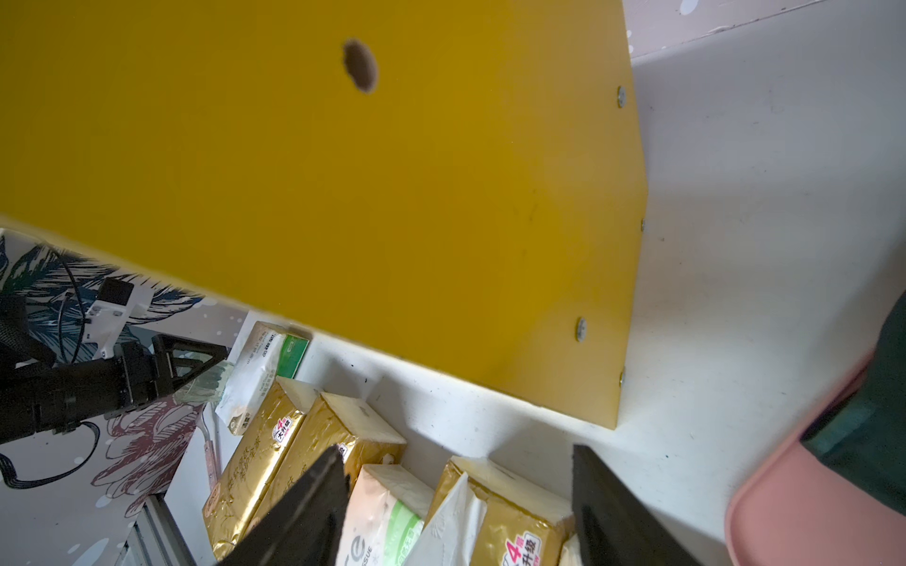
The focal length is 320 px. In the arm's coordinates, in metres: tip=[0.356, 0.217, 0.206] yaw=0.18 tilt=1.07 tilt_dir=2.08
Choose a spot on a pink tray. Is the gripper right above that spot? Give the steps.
Pink tray: pixel (800, 517)
Spot straight below the gripper: (586, 468)
Gap right in the image ≈ 0.110 m
Gap up in the image ≈ -0.022 m
Image right, in the arm's axes = (cos(yaw), sin(yaw)) = (cos(0.18), sin(0.18)) = (0.984, 0.179)
Image up, in the arm's axes = (-sin(yaw), cos(yaw)) = (-0.179, 0.984)
Move = gap right * image right + gap up * image up = 0.110 * (0.984, 0.179) + (-0.022) * (-0.179, 0.984) = (0.112, -0.002) m
Goal = tip + move = (0.356, 0.217) + (0.112, -0.002) = (0.468, 0.215) m
Length of the move = sqrt(0.112^2 + (-0.002)^2) = 0.112 m
Lined up (within 0.02 m)? 0.112 >= 0.02, so no
